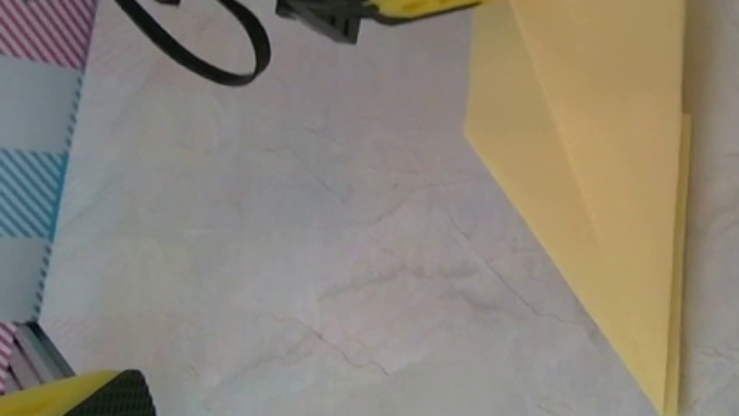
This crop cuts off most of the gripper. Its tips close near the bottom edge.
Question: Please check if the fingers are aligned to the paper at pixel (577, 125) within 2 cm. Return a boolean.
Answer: False

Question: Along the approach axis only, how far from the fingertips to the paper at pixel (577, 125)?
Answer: The paper at pixel (577, 125): 12.8 cm.

